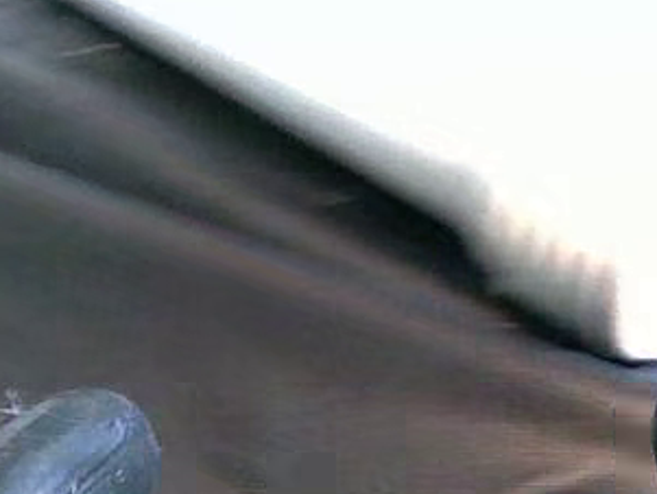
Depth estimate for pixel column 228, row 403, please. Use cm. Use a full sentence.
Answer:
Pixel column 228, row 403 sits 13.9 cm from the camera.
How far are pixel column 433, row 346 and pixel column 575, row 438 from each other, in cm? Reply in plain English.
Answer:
Straight-line distance, pixel column 433, row 346 to pixel column 575, row 438: 2.7 cm.
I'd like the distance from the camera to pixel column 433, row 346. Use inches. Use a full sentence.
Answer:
From the lens, pixel column 433, row 346 is about 5.6 in away.
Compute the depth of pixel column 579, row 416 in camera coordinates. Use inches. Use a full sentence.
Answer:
Pixel column 579, row 416 lies at roughly 5.2 in from the camera.
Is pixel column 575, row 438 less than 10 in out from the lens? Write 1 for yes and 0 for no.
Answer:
1
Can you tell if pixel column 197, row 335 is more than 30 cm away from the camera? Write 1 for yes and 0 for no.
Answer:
0
